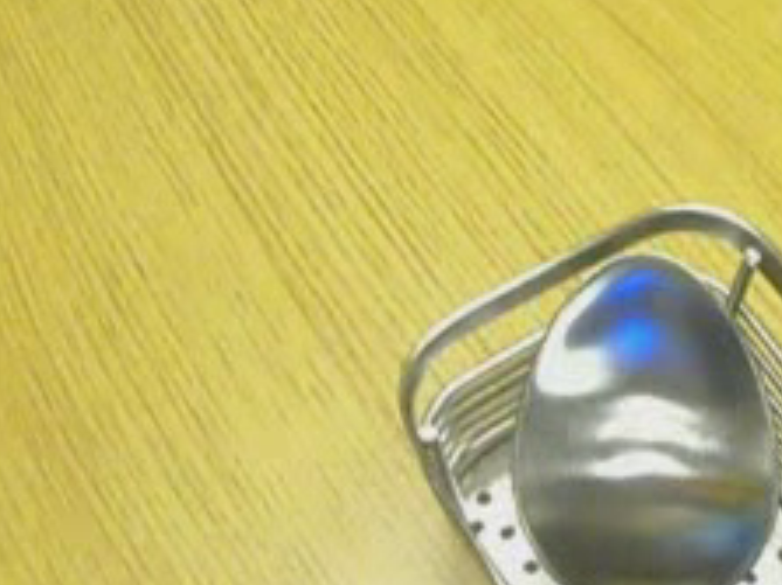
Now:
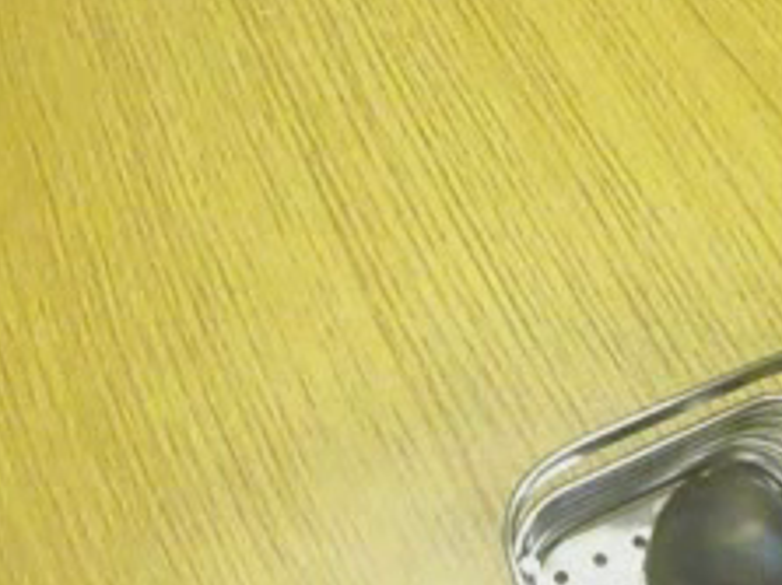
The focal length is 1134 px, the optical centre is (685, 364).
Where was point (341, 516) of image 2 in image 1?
[270, 470]
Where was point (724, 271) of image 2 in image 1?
[615, 200]
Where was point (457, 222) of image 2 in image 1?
[353, 183]
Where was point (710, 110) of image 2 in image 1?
[584, 58]
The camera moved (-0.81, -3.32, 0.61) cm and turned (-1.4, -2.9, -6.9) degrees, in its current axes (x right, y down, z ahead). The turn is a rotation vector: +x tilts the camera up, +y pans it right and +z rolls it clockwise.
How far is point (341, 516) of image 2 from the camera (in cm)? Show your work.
Match in image 1: (270, 470)
Lens distortion: too large to triangulate
Depth by eye ≈ 28.7 cm
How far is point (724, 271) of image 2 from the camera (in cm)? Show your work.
Match in image 1: (615, 200)
Lens distortion: too large to triangulate
Depth by eye ≈ 32.6 cm
